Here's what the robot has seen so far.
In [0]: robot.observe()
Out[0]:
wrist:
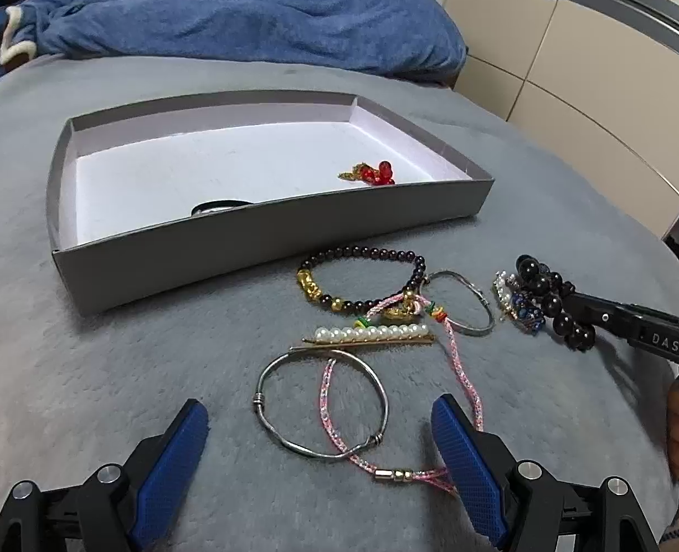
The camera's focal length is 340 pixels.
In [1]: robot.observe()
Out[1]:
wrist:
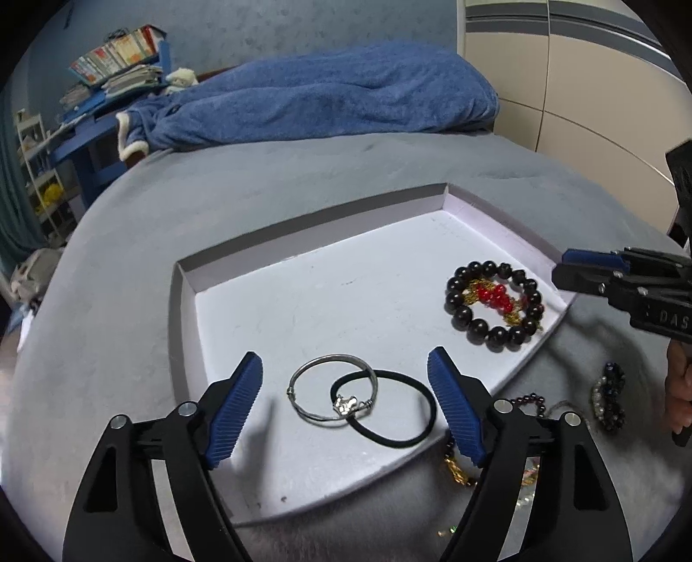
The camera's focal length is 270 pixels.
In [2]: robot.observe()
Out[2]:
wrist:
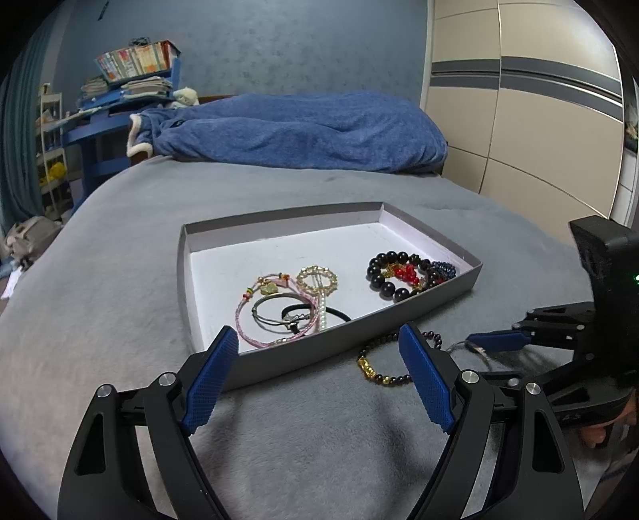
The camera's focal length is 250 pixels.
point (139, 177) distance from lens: 50.4 cm.
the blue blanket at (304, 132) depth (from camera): 88.1 cm.
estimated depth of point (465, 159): 140.1 cm.
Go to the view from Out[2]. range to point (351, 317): 20.1 cm.
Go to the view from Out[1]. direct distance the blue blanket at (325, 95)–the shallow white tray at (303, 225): 74.1 cm.
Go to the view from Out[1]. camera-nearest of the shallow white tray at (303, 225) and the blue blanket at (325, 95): The shallow white tray.
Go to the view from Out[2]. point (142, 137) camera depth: 65.8 cm.
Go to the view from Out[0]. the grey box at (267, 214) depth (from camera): 14.0 cm.
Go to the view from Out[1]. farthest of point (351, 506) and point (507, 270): Point (507, 270).
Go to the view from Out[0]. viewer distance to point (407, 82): 88.9 cm.
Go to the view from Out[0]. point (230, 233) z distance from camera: 13.5 cm.
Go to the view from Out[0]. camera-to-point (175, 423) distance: 8.6 cm.
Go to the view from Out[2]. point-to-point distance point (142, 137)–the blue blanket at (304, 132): 65.1 cm.
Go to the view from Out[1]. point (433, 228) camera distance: 26.6 cm.
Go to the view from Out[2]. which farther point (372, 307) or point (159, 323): Point (372, 307).
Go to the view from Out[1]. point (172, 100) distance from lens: 71.9 cm.
